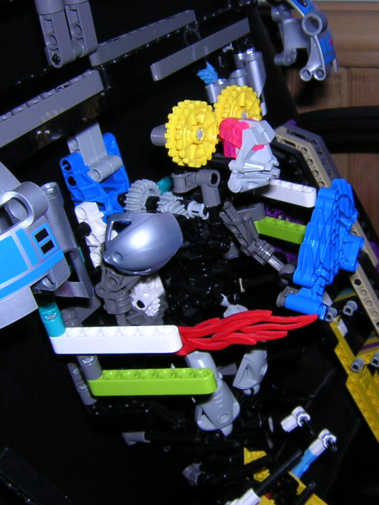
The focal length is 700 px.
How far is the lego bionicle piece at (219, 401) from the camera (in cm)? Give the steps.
Edges: (207, 352), (221, 432)
True span ≈ 3.8 cm
Span in the image = √((221 - 207)² + (432 - 352)²) = 81 px
Distance = focal length · true span / span in the image = 700 · 3.8 / 81 = 32.8 cm
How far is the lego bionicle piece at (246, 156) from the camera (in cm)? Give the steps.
Edges: (245, 119), (245, 192)
True span ≈ 3.2 cm
Span in the image = 192 - 119 = 73 px
Distance = focal length · true span / span in the image = 700 · 3.2 / 73 = 30.7 cm
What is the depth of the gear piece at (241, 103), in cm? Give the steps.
Edges: (213, 105), (261, 105)
True span ≈ 2.1 cm
Span in the image = 261 - 213 = 48 px
Distance = focal length · true span / span in the image = 700 · 2.1 / 48 = 30.6 cm
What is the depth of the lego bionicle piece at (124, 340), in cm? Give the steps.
Edges: (51, 342), (181, 339)
True span ≈ 5.1 cm
Span in the image = √((181 - 51)² + (342 - 339)²) = 130 px
Distance = focal length · true span / span in the image = 700 · 5.1 / 130 = 27.5 cm
